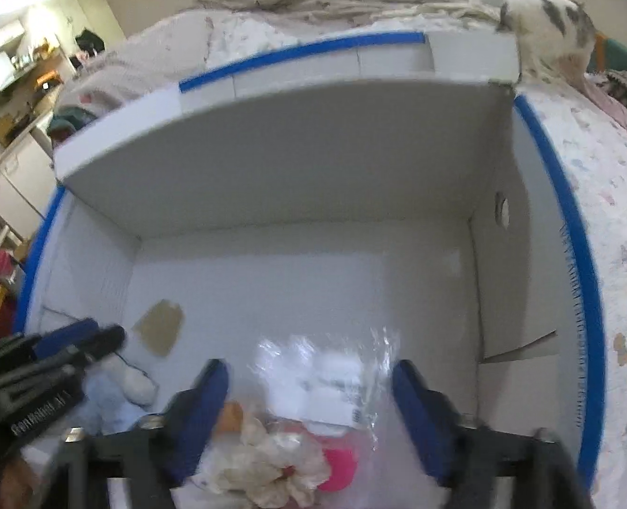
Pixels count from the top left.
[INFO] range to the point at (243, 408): 0.179 m.
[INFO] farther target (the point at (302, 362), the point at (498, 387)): The point at (302, 362).
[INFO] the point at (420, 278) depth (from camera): 0.189 m.
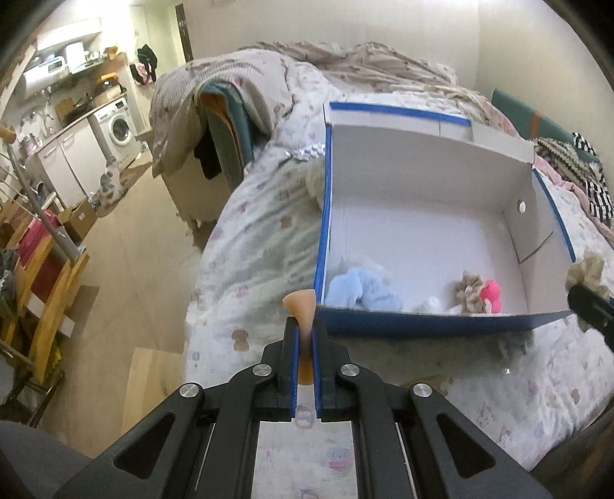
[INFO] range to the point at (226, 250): 0.332 m.
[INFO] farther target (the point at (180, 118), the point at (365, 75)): The point at (365, 75).
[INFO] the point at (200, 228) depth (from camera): 1.091 m.
